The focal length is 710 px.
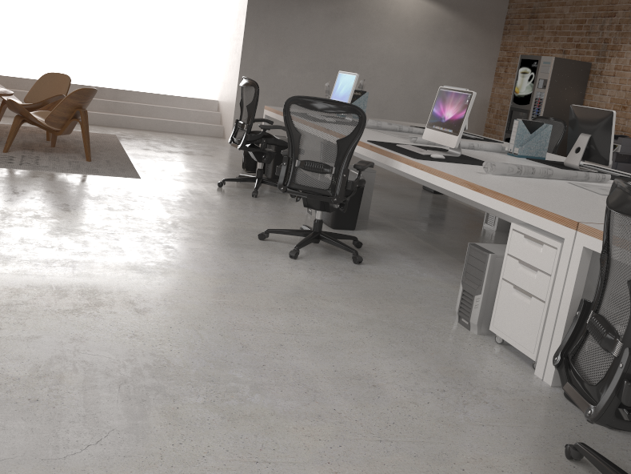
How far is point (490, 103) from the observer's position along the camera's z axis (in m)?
11.7

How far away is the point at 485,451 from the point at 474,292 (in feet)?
4.32

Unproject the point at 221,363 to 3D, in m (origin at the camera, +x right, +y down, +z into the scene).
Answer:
(-0.40, 0.54, 3.05)

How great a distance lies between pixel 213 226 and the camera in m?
5.34

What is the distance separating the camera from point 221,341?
10.7 feet

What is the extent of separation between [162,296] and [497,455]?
1.88 meters

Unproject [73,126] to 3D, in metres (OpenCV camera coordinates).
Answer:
(-2.51, -1.15, 7.21)

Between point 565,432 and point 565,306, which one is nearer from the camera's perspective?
point 565,432

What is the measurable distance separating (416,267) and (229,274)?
4.78ft

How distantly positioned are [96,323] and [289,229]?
2.10m

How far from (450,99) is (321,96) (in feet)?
18.6

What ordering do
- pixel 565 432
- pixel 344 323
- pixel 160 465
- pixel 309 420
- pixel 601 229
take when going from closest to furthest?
1. pixel 160 465
2. pixel 309 420
3. pixel 565 432
4. pixel 601 229
5. pixel 344 323

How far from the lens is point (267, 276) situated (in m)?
4.32

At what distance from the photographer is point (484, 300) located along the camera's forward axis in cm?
383

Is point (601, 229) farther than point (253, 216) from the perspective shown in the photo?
No

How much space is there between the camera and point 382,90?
36.1 ft

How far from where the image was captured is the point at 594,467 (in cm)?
268

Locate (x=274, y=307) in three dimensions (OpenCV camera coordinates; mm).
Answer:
(-221, 376, 3821)

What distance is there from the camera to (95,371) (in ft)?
9.15

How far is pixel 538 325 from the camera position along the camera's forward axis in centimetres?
344

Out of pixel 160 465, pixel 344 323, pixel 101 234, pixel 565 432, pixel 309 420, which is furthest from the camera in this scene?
pixel 101 234

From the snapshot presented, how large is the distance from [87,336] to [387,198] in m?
4.93

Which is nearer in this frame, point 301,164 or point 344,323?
point 344,323
